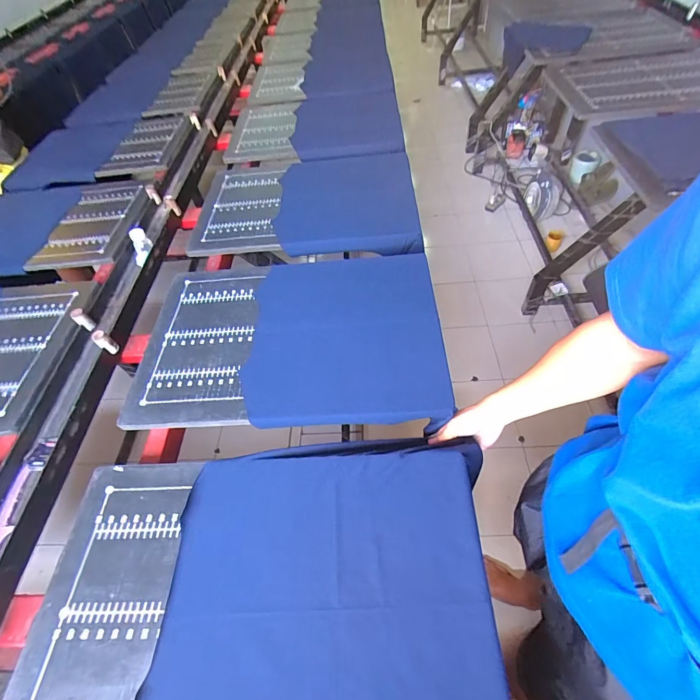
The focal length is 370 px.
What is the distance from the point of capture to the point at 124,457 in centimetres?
180.2

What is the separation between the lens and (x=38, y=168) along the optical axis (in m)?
1.494

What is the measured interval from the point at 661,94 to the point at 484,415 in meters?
1.324

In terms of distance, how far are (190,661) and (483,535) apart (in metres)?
1.128

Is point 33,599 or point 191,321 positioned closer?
point 33,599

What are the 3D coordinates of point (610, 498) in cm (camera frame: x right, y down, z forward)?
(26.5, 15.1, 37.7)

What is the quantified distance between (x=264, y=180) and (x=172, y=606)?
111.7 centimetres

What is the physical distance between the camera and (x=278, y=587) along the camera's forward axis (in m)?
0.498

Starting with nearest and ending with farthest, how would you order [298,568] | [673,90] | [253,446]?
[298,568] → [253,446] → [673,90]

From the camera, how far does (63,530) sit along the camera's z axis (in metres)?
1.569

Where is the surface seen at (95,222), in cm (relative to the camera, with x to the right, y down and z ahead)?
(-76.6, -38.3, 111.4)

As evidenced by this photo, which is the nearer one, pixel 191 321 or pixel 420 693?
pixel 420 693

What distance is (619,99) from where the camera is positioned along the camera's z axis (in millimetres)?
1189

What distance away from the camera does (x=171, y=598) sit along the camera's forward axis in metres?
0.503

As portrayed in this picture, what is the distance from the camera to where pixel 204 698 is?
433mm

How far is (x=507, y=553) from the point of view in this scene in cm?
127.9

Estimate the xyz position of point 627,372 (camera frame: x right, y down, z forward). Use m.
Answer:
(0.351, 0.029, 0.468)

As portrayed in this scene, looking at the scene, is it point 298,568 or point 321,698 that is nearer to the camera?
point 321,698

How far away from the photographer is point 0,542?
0.567m

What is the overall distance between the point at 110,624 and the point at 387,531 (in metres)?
0.386

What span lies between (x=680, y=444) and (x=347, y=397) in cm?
46.3

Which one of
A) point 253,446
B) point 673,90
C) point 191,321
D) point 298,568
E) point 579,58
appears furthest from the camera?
point 579,58

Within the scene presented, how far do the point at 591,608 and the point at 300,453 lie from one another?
1.442ft
